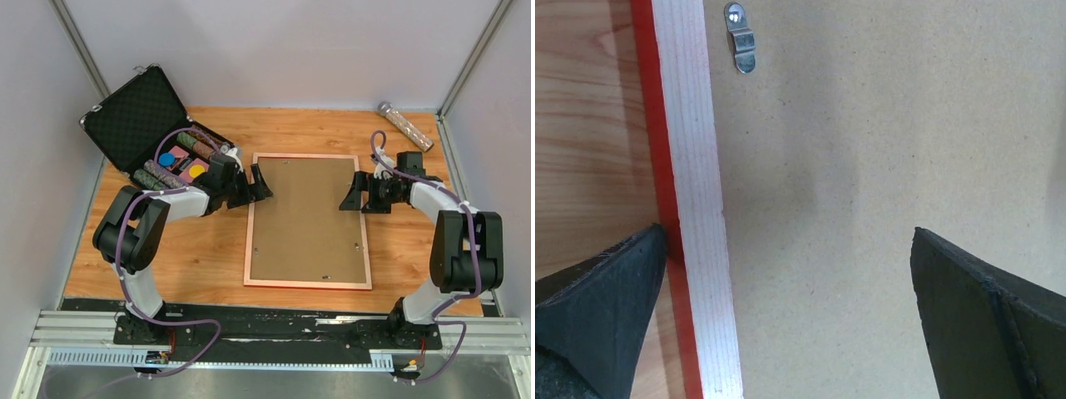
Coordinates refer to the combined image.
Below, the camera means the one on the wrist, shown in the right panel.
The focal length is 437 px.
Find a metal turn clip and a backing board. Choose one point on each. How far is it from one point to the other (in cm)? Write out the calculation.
Metal turn clip: at (740, 36), depth ≈ 14.6 cm
Backing board: at (918, 92), depth ≈ 20.1 cm
Difference in the image plane ≈ 7.7 cm
Depth difference = 20.1 - 14.6 = 5.5 cm
Total distance = √(difference in the image plane² + depth difference²) = √(7.7² + 5.5²) = 9.5 cm
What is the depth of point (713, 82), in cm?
14.5
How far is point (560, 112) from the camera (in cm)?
12.9
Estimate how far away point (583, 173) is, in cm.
13.6
